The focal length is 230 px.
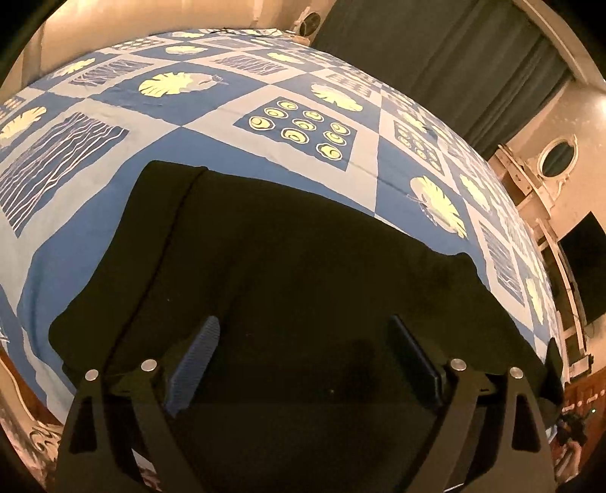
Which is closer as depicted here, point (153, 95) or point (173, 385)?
point (173, 385)

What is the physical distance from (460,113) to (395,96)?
2.091m

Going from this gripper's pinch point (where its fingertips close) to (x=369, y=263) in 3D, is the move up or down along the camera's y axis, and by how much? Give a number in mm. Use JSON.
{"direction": "up", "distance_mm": 29}

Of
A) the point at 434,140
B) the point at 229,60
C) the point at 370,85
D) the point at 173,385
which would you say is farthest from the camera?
the point at 370,85

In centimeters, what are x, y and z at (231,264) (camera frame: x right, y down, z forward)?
(-4.1, 0.5, 13.0)

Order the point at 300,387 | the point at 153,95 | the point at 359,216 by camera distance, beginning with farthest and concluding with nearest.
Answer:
the point at 153,95 → the point at 359,216 → the point at 300,387

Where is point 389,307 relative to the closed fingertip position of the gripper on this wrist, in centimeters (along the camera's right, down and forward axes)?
(5.7, -0.1, 1.2)

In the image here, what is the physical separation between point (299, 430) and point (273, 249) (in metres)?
0.104

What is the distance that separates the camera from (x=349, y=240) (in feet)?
0.512

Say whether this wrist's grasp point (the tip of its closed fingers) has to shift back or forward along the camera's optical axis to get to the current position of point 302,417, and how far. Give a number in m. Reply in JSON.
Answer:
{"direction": "back", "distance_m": 0.032}

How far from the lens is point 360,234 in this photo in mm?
160

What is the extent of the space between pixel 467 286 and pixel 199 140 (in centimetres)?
29.9

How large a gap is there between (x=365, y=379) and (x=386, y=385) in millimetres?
14

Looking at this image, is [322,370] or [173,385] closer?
[173,385]

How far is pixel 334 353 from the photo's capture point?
4.83 inches

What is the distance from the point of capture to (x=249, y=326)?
0.119 metres

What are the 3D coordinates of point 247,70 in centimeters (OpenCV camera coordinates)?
(-11.8, -39.2, 37.1)

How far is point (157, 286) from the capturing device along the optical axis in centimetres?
11.2

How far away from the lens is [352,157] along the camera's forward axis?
0.278 meters

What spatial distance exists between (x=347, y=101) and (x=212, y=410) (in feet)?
1.921

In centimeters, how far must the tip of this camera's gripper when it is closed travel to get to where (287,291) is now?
1.7

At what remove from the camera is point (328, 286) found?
0.461 feet

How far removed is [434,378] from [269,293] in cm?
9.6

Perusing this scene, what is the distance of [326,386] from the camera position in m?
0.112

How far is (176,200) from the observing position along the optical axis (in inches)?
4.91

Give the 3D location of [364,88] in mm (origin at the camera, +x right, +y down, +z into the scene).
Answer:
(211, -570, 631)

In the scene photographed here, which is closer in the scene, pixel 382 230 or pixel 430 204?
pixel 382 230
